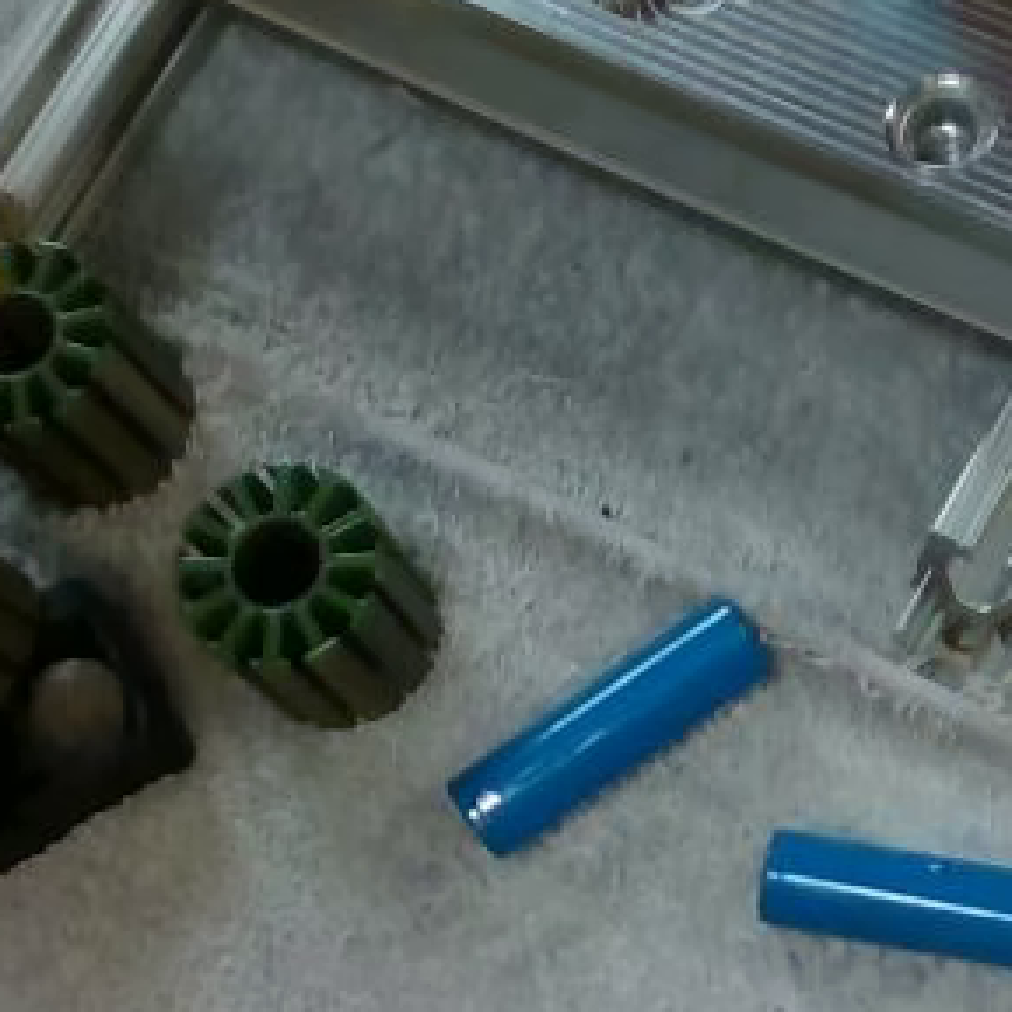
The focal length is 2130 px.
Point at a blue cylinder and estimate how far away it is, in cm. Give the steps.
Pixel: (677, 677)
Opposite edges: (469, 825), (754, 627)
Span in pixels = √((754 - 469)² + (825 - 627)²) = 347 px
Actual span ≈ 6.5 cm
Distance from the camera = focal length · actual span / span in pixels = 2130 · 6.5 / 347 = 39.9 cm
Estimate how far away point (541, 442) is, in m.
0.435
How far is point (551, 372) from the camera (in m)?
0.439
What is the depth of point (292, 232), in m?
0.456
